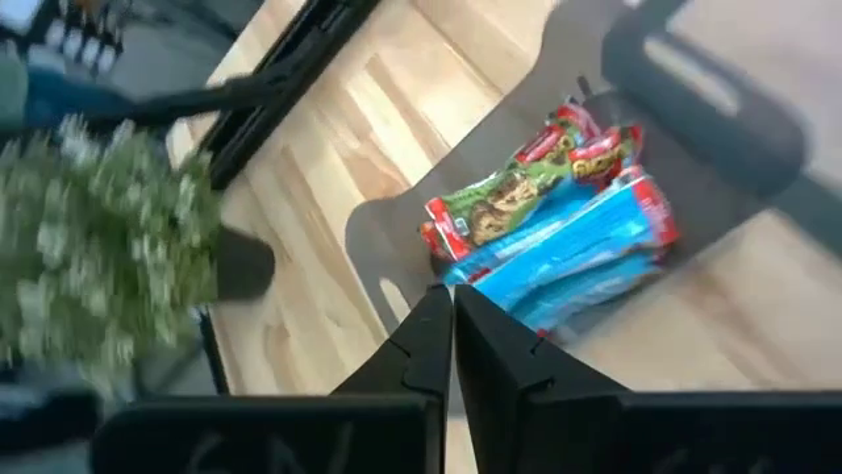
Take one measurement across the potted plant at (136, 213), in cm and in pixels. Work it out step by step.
Real size ≈ 16.7 cm
Opposite edges: (136, 131), (136, 357)
Apparent size = 357 − 131 = 226 px
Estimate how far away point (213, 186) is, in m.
0.49
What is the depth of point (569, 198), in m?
0.24
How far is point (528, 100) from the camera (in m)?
0.26
